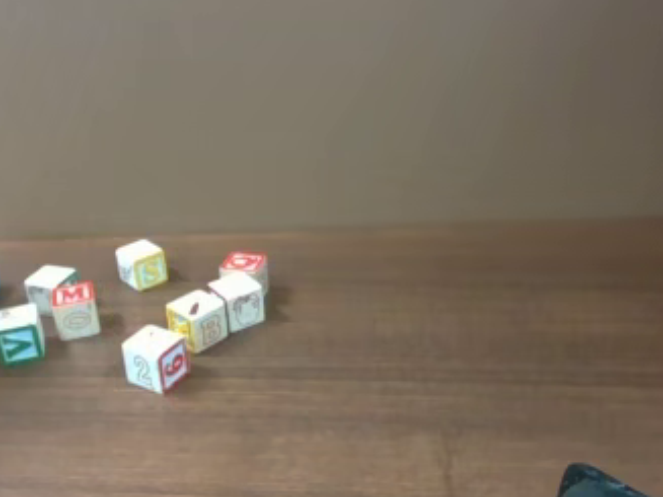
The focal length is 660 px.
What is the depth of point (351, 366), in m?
0.429
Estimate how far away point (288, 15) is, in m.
0.553
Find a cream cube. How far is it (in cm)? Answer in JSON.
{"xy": [155, 356], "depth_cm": 41.1}
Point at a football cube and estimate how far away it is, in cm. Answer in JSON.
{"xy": [195, 313], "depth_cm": 44.9}
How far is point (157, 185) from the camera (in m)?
0.635
